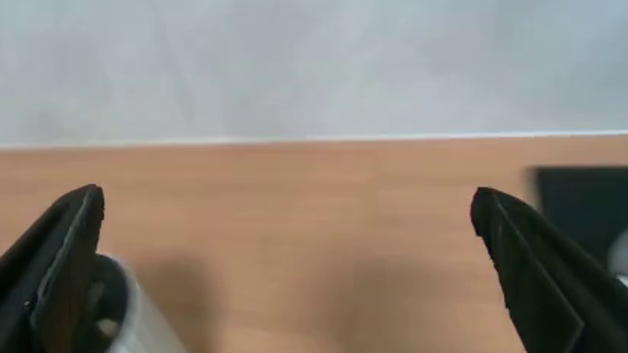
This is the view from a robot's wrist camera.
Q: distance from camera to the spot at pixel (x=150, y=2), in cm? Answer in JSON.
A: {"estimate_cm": 70.5}
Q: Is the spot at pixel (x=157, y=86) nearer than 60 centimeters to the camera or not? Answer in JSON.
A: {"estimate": false}
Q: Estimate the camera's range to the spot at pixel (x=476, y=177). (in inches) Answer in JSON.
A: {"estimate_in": 27.7}
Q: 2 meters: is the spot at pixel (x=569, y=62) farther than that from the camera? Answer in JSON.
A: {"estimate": false}
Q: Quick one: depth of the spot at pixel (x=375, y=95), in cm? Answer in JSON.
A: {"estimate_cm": 74.2}
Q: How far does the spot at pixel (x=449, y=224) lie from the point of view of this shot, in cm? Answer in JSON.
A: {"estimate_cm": 64.9}
